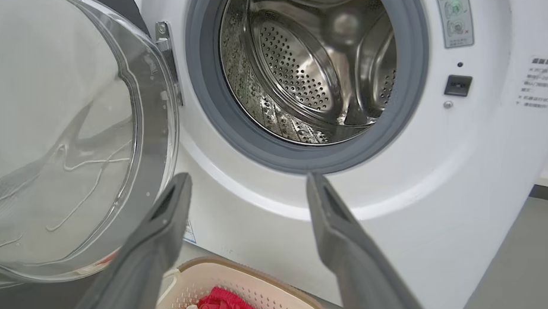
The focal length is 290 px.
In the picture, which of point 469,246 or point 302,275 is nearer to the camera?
point 469,246

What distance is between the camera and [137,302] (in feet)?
0.214

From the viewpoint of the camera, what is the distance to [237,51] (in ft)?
2.518

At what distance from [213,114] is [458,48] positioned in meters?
0.357

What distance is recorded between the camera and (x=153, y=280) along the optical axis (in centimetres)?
7.3

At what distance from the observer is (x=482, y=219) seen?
38.5 centimetres

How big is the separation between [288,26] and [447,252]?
1.989 feet

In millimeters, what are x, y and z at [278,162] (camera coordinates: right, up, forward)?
(5, -13, 503)

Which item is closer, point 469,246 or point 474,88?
point 474,88

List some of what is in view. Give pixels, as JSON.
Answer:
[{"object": "door", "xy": [2, 119]}]

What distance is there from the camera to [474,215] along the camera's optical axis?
1.270 ft

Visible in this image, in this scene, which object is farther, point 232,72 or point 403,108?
point 232,72

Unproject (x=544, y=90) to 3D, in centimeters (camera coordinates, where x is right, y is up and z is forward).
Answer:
(25.4, 6.0, 29.8)

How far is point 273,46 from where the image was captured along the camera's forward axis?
2.637 ft

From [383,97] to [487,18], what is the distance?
18.51 inches

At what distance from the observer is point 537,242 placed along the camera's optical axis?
77.1cm

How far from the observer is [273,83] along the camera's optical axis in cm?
85.6

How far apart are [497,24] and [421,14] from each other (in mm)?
68
